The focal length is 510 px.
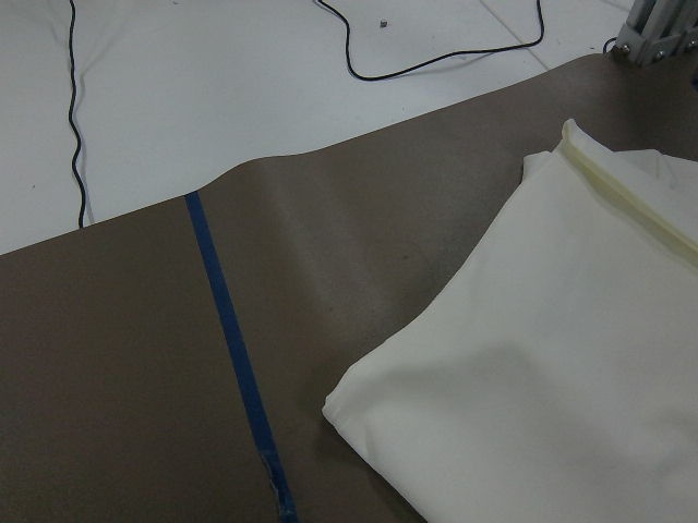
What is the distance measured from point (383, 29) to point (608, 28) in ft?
0.89

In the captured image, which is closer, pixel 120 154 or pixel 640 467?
pixel 640 467

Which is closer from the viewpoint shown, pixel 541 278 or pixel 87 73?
pixel 541 278

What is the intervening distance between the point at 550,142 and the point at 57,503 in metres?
0.39

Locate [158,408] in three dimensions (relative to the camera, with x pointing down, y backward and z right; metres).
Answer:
(0.083, -0.291, -0.110)

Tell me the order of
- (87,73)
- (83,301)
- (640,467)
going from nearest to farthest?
(640,467)
(83,301)
(87,73)

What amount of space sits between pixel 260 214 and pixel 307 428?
0.510 ft

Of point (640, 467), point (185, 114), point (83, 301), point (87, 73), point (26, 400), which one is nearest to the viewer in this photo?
point (640, 467)

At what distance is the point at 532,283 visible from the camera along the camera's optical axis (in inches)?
12.55

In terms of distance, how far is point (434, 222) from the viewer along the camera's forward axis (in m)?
0.35

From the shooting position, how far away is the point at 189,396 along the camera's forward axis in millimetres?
294

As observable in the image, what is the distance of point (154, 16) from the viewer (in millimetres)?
686

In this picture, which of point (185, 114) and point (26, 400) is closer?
point (26, 400)

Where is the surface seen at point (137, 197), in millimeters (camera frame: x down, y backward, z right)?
(-68, -518, -216)

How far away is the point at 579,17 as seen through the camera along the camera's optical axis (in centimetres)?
62.7

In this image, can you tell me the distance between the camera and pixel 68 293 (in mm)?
336

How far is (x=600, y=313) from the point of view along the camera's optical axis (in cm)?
30.4

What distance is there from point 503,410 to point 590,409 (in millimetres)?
47

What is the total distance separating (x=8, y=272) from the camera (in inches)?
13.69

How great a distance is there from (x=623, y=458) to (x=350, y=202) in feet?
0.74

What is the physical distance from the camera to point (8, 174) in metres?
0.55

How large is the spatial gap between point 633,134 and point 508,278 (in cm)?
16.5

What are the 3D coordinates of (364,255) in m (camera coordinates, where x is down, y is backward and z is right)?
(-0.006, -0.337, 0.010)
